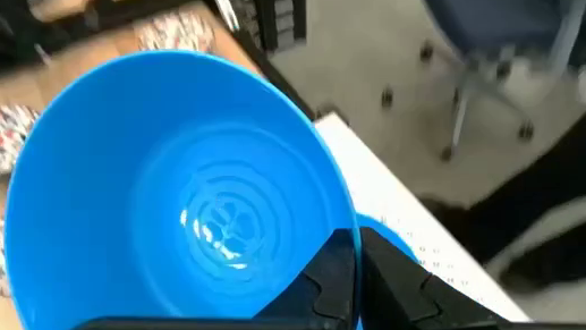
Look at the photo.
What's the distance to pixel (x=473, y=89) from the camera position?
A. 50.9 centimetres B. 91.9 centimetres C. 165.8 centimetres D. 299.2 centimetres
C.

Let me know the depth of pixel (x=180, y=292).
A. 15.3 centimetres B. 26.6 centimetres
A.

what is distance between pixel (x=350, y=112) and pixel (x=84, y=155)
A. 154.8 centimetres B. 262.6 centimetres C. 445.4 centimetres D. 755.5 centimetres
A.

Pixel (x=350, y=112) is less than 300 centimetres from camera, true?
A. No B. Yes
B.

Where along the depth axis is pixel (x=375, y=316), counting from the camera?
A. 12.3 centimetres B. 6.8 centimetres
B.

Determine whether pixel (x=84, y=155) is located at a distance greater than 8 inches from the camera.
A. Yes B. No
B.

